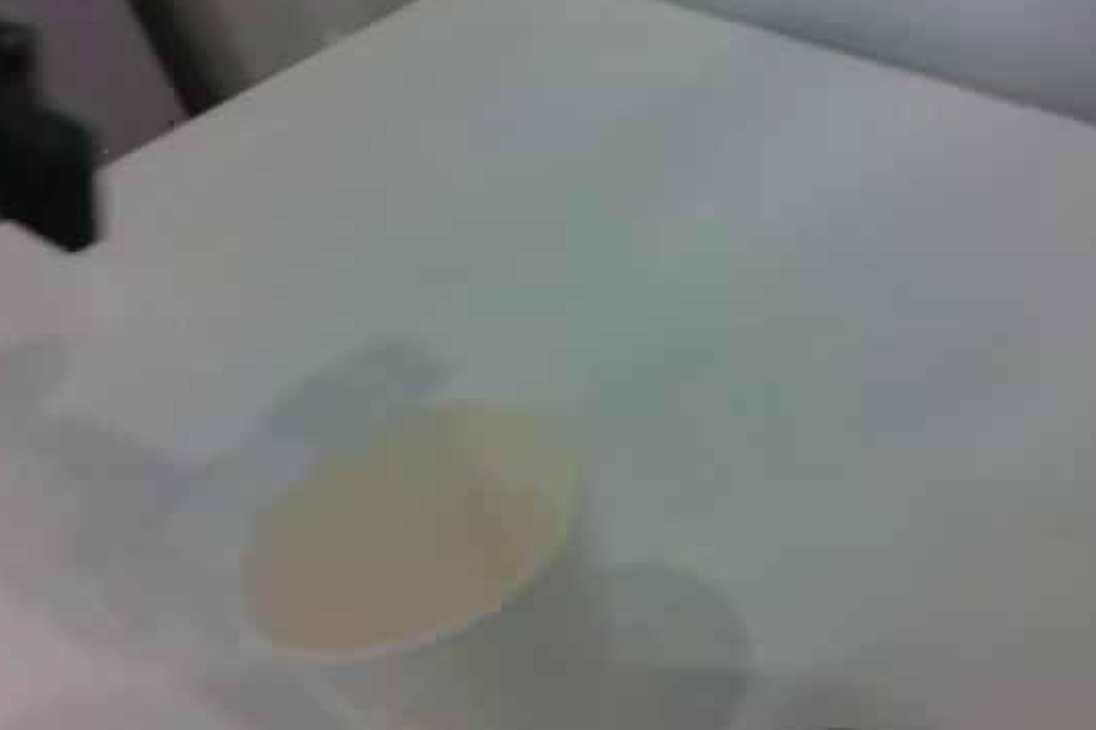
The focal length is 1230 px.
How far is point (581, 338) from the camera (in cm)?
42.6
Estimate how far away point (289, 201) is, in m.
0.549
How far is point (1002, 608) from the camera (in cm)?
30.5
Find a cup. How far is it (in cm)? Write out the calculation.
Location: (418, 573)
Edges: (328, 461), (604, 719)
Apparent span = sqrt((604 - 328)**2 + (719 - 461)**2) = 378 px
True span ~ 8.5 cm
Distance = focal length * true span / apparent span = 1230 * 8.5 / 378 = 27.7 cm
